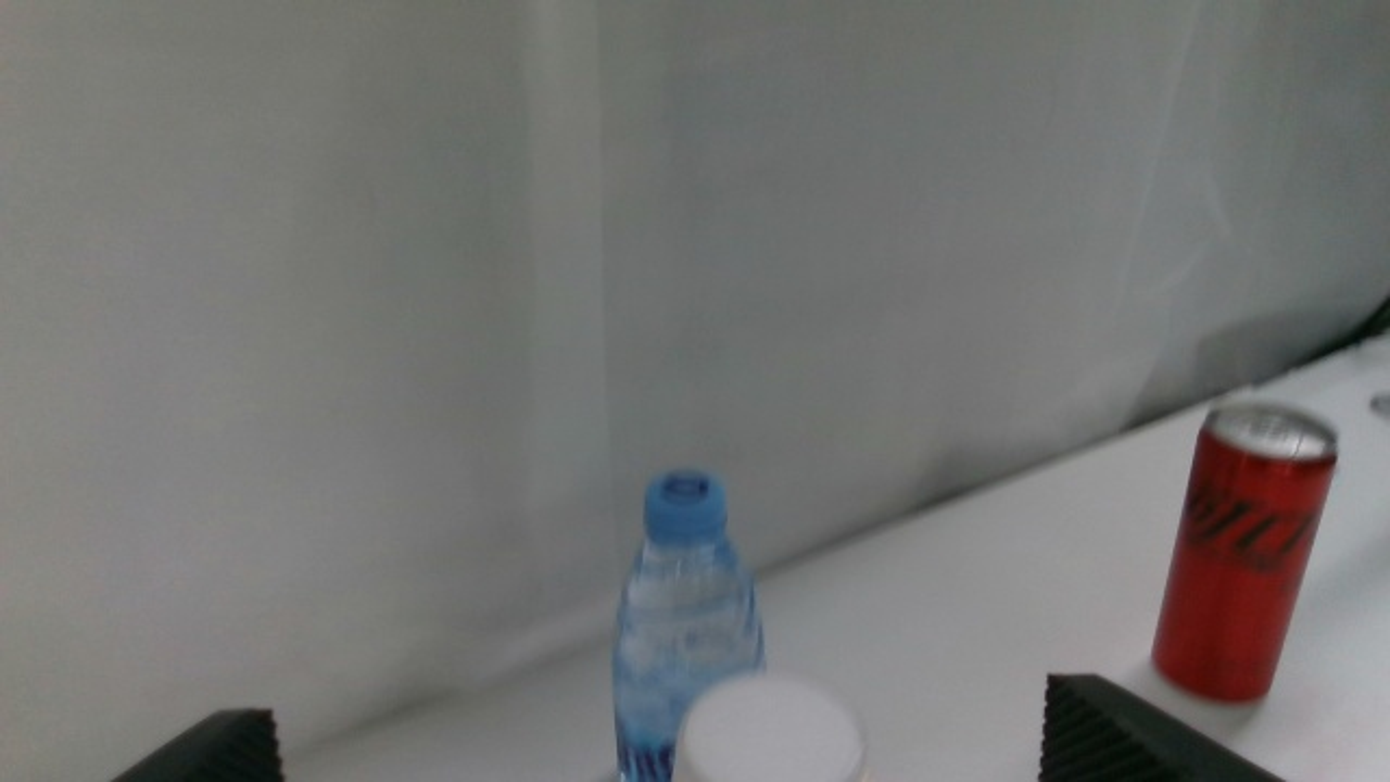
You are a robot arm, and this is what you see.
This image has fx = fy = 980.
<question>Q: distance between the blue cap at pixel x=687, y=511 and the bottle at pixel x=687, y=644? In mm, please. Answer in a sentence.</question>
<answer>The vector from the blue cap at pixel x=687, y=511 to the bottle at pixel x=687, y=644 has a length of 45 millimeters.</answer>
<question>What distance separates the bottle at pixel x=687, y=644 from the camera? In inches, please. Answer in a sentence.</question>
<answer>The bottle at pixel x=687, y=644 appears at a camera distance of 13.2 inches.</answer>
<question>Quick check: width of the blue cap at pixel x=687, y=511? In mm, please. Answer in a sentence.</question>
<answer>Width-wise, the blue cap at pixel x=687, y=511 comes in at 27 millimeters.</answer>
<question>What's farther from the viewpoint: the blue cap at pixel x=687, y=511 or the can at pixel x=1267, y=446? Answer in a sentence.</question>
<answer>Of the blue cap at pixel x=687, y=511 and the can at pixel x=1267, y=446, the camera is farther from the can.</answer>
